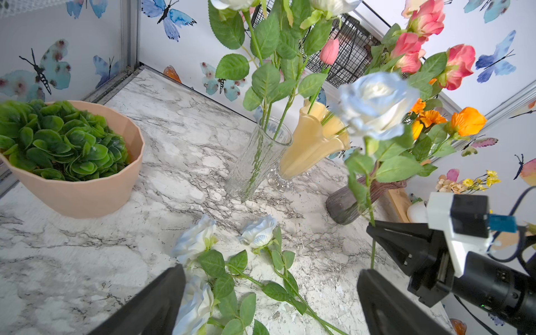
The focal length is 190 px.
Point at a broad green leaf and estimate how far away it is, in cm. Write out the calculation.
Location: (233, 66)
Edges: (218, 64), (249, 68)
Size in pixels = sqrt((249 - 218)**2 + (68 - 64)**2) = 31 px
True size ~ 4.5 cm
Depth = focal length * true size / size in pixels = 190 * 4.5 / 31 = 27.6 cm
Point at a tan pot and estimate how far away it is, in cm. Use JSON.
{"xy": [93, 198], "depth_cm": 25.6}
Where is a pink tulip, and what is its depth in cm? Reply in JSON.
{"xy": [330, 50], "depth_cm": 37.8}
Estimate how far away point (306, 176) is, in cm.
66.0
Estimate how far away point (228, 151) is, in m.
0.542
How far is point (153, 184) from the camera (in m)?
0.382
